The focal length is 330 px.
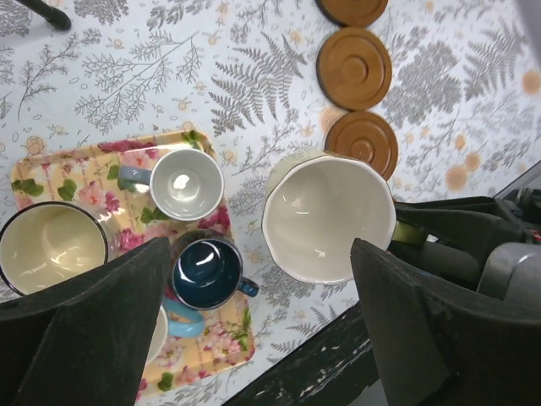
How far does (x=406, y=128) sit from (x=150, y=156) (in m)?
0.35

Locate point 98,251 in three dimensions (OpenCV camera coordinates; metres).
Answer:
(-0.187, 0.051, 0.372)

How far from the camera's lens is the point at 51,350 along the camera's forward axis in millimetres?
66

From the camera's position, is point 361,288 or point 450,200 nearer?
point 361,288

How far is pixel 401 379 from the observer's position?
0.315ft

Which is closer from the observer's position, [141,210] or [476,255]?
[476,255]

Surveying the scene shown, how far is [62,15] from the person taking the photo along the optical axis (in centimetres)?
33.9

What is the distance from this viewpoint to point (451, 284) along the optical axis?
0.09 metres

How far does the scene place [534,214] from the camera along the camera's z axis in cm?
19.5

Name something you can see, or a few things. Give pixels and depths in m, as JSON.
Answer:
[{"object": "coasters", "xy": [353, 68], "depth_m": 0.445}, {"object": "floral mat", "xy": [51, 165], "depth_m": 0.357}]

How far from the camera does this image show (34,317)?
0.06 metres

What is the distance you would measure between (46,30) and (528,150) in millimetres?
710

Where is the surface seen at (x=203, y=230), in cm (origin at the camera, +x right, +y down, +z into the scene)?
(-6.7, 2.7, 36.7)

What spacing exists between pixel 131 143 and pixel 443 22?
476 millimetres

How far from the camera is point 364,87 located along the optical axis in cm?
44.8

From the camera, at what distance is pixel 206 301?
1.180ft

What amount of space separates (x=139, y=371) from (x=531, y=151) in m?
0.67

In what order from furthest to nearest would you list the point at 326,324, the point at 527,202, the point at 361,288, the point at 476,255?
1. the point at 326,324
2. the point at 527,202
3. the point at 476,255
4. the point at 361,288
